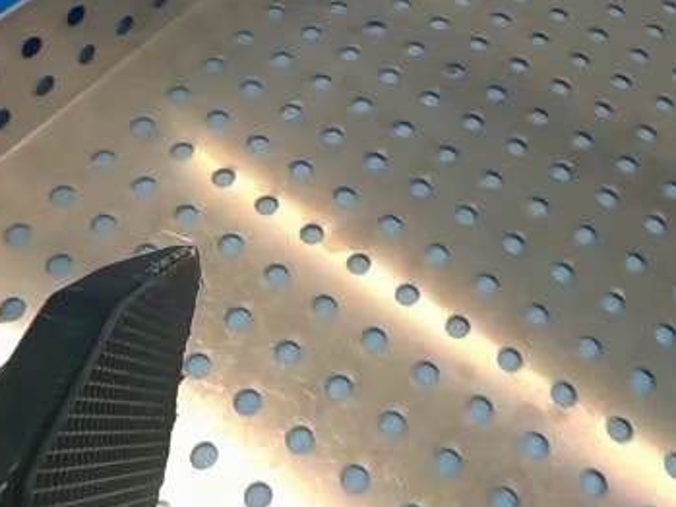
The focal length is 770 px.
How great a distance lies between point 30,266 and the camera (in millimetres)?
206

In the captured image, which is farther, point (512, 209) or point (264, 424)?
point (512, 209)

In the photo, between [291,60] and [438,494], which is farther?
[291,60]

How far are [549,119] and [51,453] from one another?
0.702ft

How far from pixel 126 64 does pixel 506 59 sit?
5.00 inches

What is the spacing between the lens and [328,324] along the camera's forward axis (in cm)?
20.5

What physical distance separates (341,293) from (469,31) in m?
0.11

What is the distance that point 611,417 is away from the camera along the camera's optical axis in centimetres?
20.1

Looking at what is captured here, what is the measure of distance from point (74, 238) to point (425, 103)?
0.380 feet

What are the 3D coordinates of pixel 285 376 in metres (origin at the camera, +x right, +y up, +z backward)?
(-0.013, -0.031, -0.198)

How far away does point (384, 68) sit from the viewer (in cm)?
25.0

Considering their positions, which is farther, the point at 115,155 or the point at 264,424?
the point at 115,155

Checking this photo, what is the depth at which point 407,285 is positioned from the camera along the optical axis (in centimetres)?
21.3

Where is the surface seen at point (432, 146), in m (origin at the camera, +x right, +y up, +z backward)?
(0.030, 0.034, -0.236)

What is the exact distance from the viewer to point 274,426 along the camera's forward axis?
0.19 meters

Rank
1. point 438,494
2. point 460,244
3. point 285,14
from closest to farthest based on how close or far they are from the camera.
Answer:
point 438,494
point 460,244
point 285,14

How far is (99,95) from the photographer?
234 mm

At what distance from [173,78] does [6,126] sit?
5.2 cm

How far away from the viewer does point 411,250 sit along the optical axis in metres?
0.22

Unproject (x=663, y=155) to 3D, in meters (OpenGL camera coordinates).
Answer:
(0.107, 0.032, -0.244)

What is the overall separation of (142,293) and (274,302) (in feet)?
0.41

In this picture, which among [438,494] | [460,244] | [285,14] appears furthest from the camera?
[285,14]

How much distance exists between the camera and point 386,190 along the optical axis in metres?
0.23
